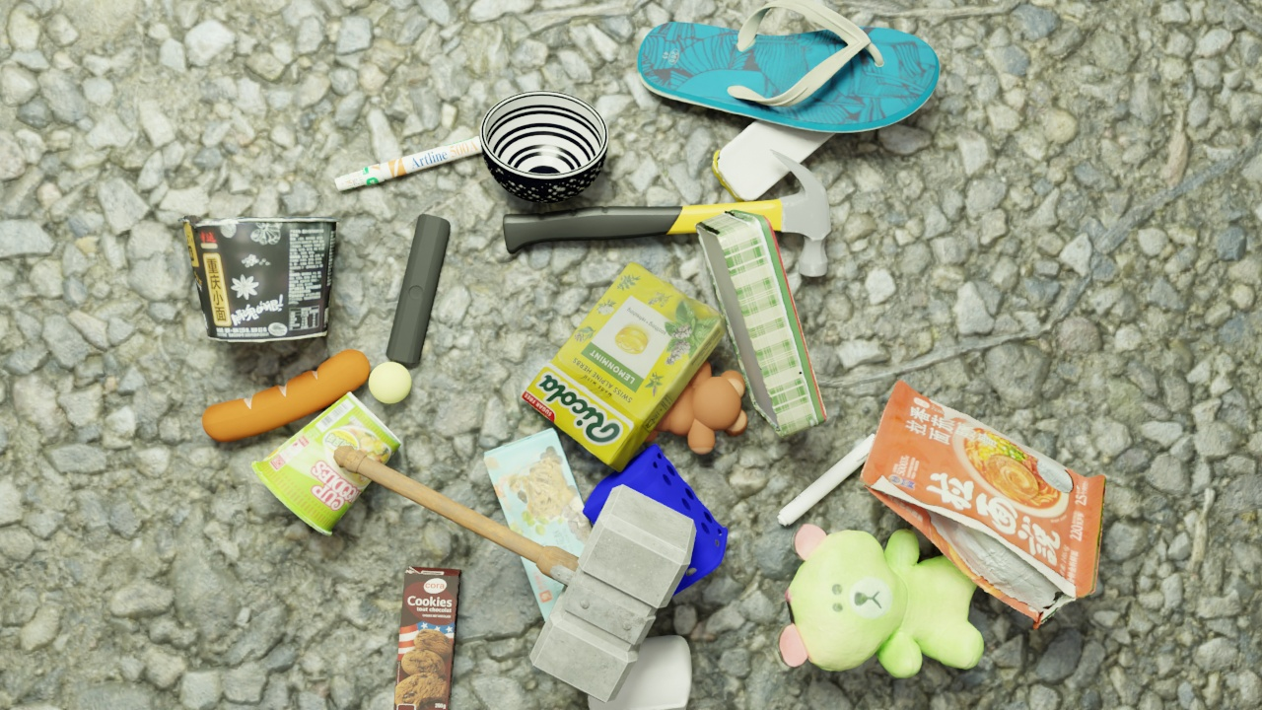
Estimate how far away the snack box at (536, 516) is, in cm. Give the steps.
Opposite edges: (489, 449), (550, 613)
Physical span ≈ 17.0 cm
Span in the image = √((550 − 489)² + (613 − 449)²) = 175 px
Focal length ≈ 900 px
Depth = focal length × physical span ÷ span in the image = 900 × 17.0 ÷ 175 = 87.4 cm
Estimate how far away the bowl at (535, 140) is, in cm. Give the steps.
Opposite edges: (480, 147), (608, 147)
Physical span ≈ 12.3 cm
Span in the image = 608 − 480 = 128 px
Depth = focal length × physical span ÷ span in the image = 900 × 12.3 ÷ 128 = 86.5 cm
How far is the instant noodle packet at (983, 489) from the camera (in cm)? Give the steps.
Opposite edges: (864, 465), (1097, 575)
Physical span ≈ 25.1 cm
Span in the image = √((1097 − 864)² + (575 − 465)²) = 258 px
Depth = focal length × physical span ÷ span in the image = 900 × 25.1 ÷ 258 = 87.6 cm
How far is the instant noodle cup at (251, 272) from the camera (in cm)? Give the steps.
Opposite edges: (187, 248), (335, 248)
Physical span ≈ 13.6 cm
Span in the image = 335 − 187 = 148 px
Depth = focal length × physical span ÷ span in the image = 900 × 13.6 ÷ 148 = 82.7 cm
